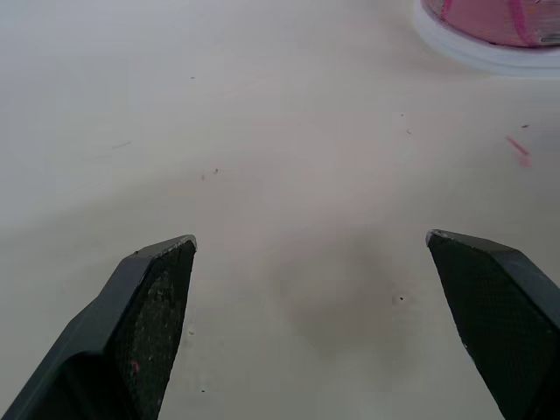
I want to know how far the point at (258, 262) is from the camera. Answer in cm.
13.3 cm
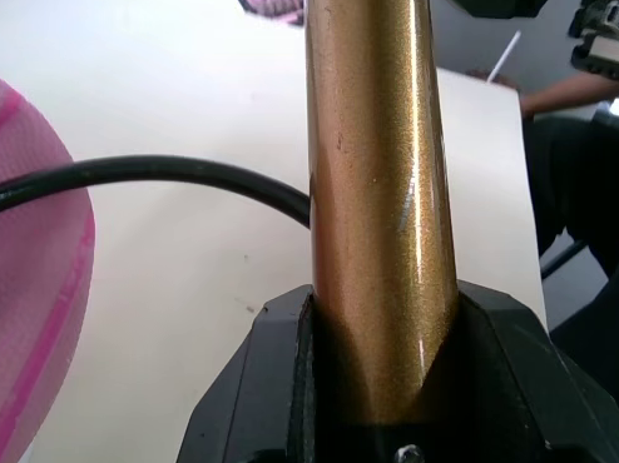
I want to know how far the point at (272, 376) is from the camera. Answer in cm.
6.5 cm
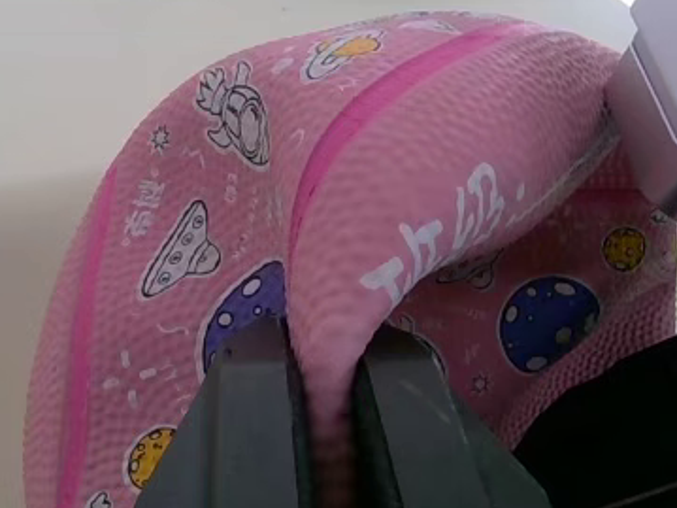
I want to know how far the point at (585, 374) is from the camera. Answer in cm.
15.2 cm
